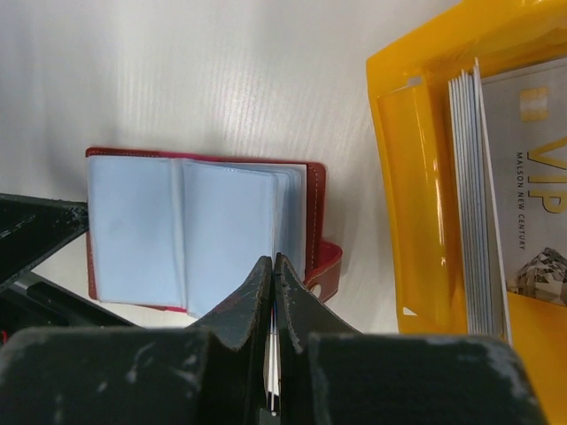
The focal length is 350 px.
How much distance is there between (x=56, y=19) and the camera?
0.695ft

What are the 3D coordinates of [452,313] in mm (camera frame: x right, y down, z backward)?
(61, 36, -125)

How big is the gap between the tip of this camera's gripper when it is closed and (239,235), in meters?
0.043

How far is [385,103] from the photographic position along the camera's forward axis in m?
0.125

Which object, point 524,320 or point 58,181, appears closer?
point 524,320

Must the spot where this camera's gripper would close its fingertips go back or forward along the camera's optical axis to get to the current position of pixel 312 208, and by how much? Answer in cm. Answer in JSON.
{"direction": "forward", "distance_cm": 3.1}

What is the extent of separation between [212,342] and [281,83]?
0.524 feet

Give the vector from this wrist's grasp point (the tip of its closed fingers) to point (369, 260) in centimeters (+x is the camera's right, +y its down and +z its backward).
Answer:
(4.8, 0.3, -3.0)

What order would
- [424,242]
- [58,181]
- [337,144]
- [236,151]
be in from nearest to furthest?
[424,242] → [337,144] → [236,151] → [58,181]

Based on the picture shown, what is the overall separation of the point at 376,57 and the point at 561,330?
12.6cm

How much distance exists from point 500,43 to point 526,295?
10.1 cm

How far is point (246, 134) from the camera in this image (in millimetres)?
186

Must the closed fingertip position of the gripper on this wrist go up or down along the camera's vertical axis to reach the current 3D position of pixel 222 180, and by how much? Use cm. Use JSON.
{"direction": "up", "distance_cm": 3.9}

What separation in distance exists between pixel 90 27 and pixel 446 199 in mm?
219

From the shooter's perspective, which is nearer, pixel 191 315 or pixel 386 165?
pixel 386 165

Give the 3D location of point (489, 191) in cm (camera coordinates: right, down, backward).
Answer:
(5.9, -0.7, -9.8)

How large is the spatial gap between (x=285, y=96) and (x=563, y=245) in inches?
5.19

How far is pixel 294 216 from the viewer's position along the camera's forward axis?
177 mm

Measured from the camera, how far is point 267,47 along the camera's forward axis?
0.559ft

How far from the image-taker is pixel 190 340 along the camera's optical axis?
1.30 inches

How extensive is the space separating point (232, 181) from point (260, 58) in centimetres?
6.3

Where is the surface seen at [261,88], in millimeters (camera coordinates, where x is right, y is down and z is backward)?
(-11, -65, -177)

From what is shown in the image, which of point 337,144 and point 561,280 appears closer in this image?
point 561,280

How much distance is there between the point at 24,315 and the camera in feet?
0.958

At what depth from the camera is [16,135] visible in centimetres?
25.1

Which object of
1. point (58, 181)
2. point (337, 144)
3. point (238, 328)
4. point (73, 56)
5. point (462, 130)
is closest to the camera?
point (238, 328)

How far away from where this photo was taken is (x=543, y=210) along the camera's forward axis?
0.126 m
